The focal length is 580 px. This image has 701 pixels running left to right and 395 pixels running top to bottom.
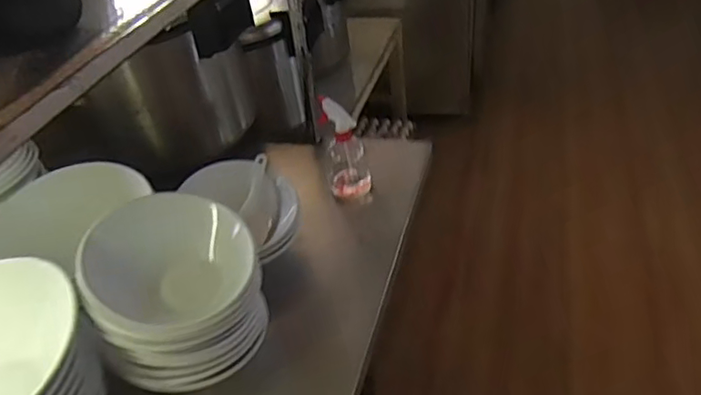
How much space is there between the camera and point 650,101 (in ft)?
6.942

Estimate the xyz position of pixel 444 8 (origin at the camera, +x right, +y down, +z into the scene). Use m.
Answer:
(0.410, -0.822, 2.522)

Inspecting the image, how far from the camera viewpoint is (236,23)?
108.5cm

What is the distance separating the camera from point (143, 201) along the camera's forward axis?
762mm

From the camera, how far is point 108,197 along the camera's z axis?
3.074 ft

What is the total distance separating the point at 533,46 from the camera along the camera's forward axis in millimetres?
2439

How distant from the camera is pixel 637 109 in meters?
2.132

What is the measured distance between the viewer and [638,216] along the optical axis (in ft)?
5.872

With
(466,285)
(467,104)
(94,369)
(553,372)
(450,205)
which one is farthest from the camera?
(467,104)

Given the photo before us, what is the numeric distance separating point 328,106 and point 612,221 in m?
1.187

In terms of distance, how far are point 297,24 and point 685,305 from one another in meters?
1.276

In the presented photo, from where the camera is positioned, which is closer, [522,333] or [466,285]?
[522,333]

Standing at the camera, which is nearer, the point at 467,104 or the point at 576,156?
the point at 576,156

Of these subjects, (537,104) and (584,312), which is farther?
(537,104)

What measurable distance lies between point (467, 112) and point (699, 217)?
35.60 inches

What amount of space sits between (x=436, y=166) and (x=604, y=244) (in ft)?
2.289

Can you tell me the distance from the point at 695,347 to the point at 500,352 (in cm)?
48.3

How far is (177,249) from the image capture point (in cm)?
77.4

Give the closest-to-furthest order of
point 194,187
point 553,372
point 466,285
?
point 194,187 → point 553,372 → point 466,285

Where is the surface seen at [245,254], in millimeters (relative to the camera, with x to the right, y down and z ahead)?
(-140, 76, 774)

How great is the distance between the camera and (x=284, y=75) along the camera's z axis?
1510mm

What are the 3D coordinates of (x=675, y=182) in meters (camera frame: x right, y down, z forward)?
(1.010, -0.047, 1.802)

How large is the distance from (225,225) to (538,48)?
2.020 metres
